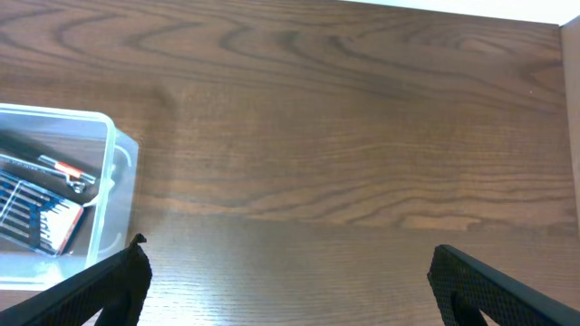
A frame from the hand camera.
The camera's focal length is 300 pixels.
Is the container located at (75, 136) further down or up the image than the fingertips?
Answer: up
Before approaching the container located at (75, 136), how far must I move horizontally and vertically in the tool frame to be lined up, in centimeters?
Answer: left: 29.7, down: 6.5
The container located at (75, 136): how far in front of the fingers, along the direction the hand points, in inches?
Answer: 12.2
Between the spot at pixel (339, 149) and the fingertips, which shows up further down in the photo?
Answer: the fingertips
